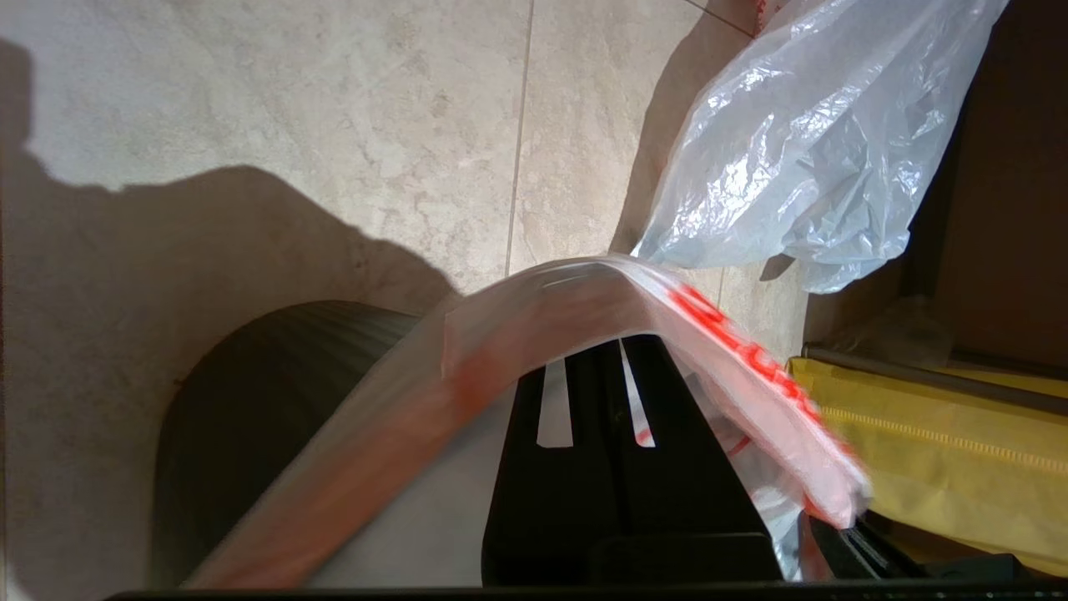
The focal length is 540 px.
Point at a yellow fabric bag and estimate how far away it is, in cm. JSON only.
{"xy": [962, 453], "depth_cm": 58.8}
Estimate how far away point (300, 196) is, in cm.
34.5
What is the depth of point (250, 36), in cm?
31.4
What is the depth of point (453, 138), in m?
0.402
